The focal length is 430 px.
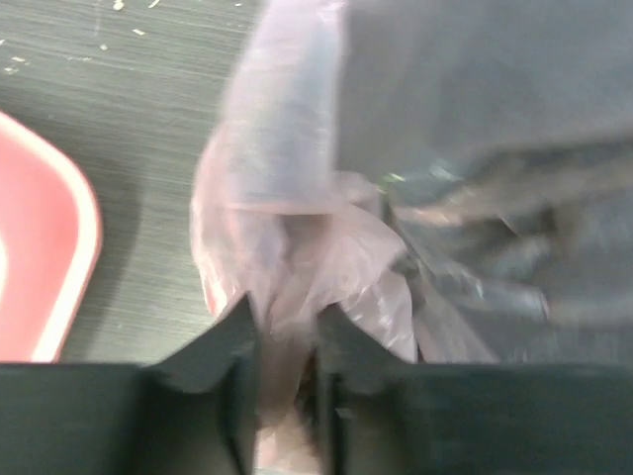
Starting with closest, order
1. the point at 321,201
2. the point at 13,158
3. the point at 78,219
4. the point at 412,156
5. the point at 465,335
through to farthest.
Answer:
the point at 321,201 → the point at 13,158 → the point at 78,219 → the point at 465,335 → the point at 412,156

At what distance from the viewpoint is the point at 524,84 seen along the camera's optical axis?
35.7 cm

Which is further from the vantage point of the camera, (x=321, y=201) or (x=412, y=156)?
(x=412, y=156)

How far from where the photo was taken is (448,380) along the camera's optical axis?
0.03 meters

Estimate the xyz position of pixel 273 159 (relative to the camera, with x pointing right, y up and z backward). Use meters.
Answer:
(-0.016, 0.029, -0.158)

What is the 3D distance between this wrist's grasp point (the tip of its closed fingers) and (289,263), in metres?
0.02

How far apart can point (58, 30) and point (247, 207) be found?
0.34 meters

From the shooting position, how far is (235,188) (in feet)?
0.48

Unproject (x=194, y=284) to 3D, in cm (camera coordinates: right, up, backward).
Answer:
(-10.8, -4.2, -37.3)

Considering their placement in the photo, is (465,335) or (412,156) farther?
(412,156)

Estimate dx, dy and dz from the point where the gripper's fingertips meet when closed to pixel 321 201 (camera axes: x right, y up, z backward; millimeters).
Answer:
(12, 33, -5)

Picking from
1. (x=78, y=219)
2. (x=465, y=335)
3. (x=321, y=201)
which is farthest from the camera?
(x=465, y=335)

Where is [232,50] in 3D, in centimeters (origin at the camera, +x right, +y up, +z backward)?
(-7.5, 16.6, -37.8)

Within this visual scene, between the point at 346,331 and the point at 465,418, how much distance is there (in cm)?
6.9

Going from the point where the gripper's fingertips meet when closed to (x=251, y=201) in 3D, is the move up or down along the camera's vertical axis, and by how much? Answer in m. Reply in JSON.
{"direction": "up", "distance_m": 0.032}

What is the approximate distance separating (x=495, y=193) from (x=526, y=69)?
0.10m

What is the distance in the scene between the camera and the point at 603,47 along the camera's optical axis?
357 millimetres

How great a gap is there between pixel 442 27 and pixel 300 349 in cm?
33.2

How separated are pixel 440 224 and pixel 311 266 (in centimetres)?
23.8

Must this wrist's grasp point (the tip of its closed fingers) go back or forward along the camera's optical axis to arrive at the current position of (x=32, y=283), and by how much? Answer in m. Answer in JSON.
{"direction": "forward", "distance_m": 0.101}

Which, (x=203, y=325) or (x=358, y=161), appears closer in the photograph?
(x=358, y=161)

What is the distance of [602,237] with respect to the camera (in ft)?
1.15

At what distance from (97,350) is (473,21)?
16.69 inches

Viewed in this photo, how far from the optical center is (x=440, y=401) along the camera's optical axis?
32mm

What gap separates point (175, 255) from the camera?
1.217 feet

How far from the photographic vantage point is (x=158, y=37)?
370mm

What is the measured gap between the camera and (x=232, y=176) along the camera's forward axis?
0.15 metres
